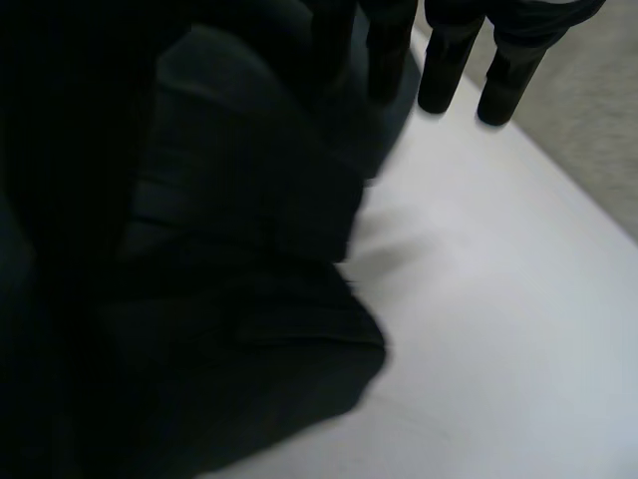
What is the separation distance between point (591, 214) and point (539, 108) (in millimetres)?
166

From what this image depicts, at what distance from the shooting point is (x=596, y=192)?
0.510 metres

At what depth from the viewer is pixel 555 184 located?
19.13 inches

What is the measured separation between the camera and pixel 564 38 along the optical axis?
0.506 m

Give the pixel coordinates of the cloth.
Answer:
(229, 300)

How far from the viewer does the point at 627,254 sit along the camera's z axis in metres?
0.442

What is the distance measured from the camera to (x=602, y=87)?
486 mm

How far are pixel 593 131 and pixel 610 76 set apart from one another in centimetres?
6.6

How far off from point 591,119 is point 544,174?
0.101 meters

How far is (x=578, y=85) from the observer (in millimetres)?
504

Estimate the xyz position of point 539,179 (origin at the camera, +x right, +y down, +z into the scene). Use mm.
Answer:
(267, -68, 464)

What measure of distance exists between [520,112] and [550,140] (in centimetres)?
5.9

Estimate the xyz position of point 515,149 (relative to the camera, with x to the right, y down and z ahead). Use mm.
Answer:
(253, -110, 494)

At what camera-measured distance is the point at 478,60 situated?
58.9 cm

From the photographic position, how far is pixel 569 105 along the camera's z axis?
1.691 ft
